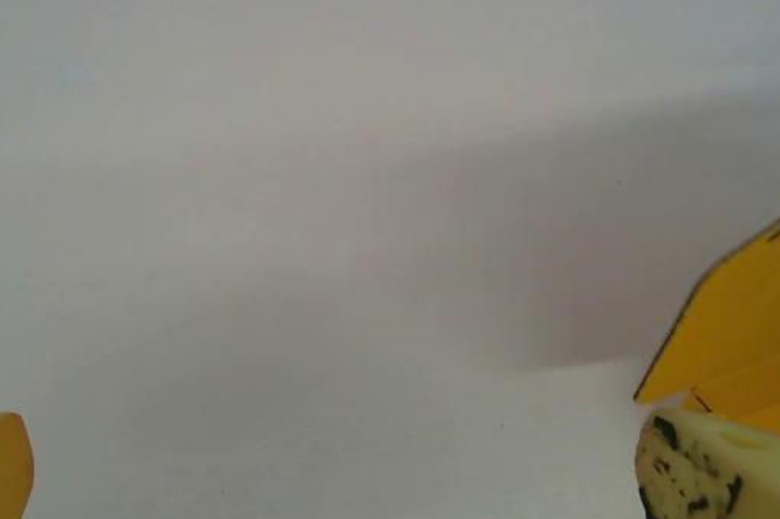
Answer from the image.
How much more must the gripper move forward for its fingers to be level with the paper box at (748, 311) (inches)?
4.7 in
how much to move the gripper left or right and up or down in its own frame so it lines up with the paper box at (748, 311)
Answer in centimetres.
15.3 cm right and 5.7 cm down
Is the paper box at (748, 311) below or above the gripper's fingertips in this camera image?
above
